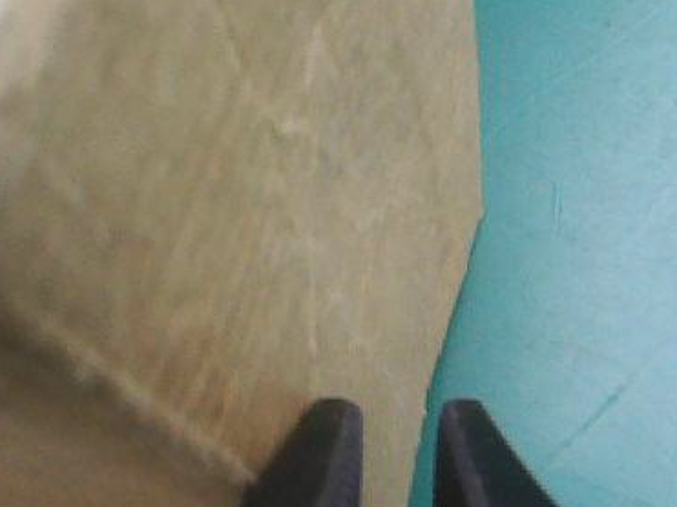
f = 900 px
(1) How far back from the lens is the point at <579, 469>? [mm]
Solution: 217 mm.
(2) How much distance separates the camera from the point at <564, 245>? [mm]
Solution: 233 mm.
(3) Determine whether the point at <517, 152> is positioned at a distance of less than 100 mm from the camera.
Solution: No.
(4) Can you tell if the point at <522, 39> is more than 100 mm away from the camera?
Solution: Yes.
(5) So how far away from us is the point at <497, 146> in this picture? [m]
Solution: 0.245 m.
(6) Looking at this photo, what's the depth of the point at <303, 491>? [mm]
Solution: 93 mm.
